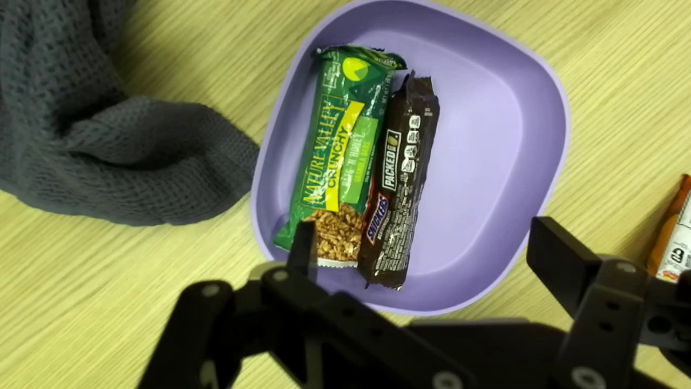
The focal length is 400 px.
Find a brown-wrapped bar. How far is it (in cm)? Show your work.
Pixel: (404, 146)
Edges: (376, 283), (418, 78)
Span in pixels = sqrt((418 - 376)^2 + (283 - 78)^2) = 209 px
True span ≈ 13.2 cm
Depth = focal length * true span / span in pixels = 400 * 13.2 / 209 = 25.3 cm
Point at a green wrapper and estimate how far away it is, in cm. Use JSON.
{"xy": [358, 69], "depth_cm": 22.0}
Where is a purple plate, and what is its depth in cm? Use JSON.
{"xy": [505, 123], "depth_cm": 27.6}
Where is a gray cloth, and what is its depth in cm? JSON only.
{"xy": [140, 161], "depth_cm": 21.2}
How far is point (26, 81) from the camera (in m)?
0.171
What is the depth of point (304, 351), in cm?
10.1
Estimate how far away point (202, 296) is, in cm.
10.5
